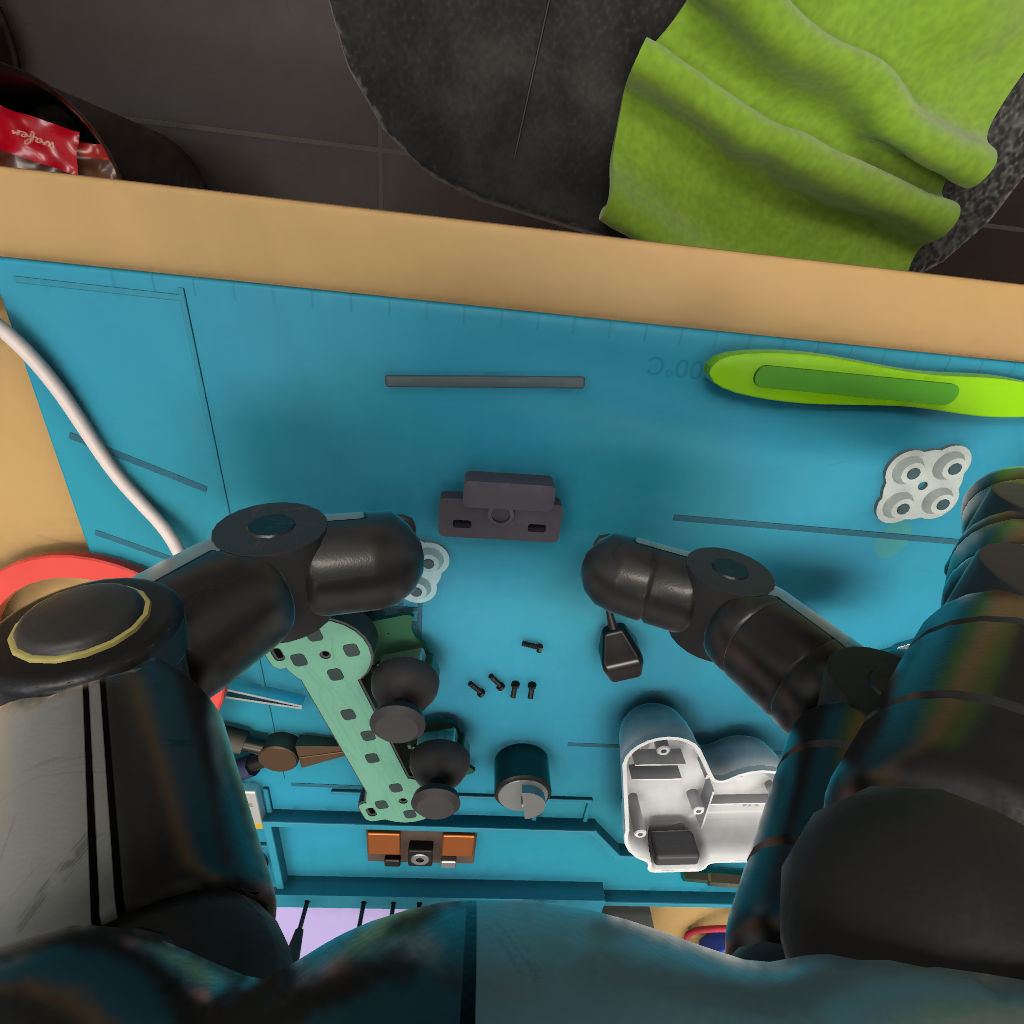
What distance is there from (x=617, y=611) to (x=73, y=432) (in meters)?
0.165

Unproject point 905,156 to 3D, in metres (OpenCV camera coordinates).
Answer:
(0.272, -0.246, 0.360)

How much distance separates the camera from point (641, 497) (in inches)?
6.65

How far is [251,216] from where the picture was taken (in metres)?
0.131

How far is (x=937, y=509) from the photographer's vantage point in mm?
170

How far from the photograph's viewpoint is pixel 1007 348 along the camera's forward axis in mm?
152

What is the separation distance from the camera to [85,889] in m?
0.055

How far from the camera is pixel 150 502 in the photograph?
165 mm

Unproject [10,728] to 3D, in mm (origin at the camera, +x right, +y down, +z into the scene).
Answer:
(-71, 31, 73)

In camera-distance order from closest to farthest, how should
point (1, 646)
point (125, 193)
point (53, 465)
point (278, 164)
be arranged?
point (1, 646) < point (125, 193) < point (53, 465) < point (278, 164)

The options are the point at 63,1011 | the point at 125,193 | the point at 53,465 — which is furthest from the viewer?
the point at 53,465

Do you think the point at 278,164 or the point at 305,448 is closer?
the point at 305,448

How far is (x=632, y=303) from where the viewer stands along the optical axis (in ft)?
0.470

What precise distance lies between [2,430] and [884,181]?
1.580 feet

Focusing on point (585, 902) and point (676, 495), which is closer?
point (676, 495)

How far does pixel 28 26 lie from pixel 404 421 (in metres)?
0.979

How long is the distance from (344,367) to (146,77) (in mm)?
885

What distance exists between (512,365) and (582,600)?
0.088 metres

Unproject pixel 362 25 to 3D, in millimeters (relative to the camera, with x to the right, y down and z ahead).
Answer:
(-93, -302, 323)

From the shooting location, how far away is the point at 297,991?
29 mm

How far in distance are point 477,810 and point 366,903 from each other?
0.087 meters

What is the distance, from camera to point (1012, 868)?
1.52 inches

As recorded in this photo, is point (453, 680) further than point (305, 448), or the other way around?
point (453, 680)
